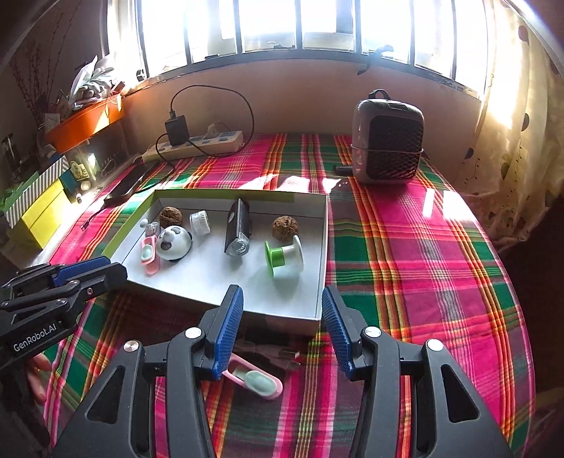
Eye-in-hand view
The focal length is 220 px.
Q1. Does point x=315, y=251 appear deeper in the image than point x=402, y=211?
A1. no

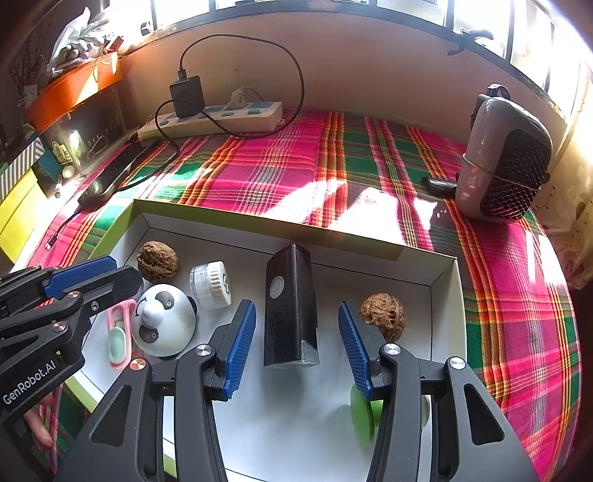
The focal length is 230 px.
Q2. Does point x=486, y=227 appear deeper in the image than point x=262, y=88?
A2. no

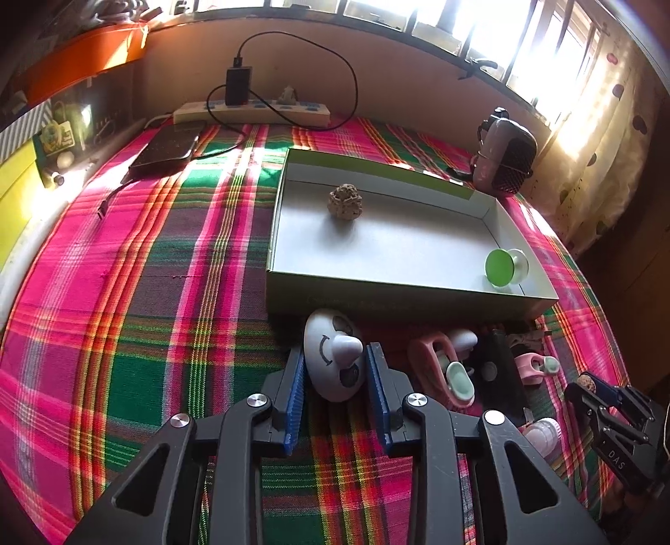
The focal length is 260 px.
Q3. Does point x=245, y=99 appear deeper in the image than point x=352, y=273?
A3. yes

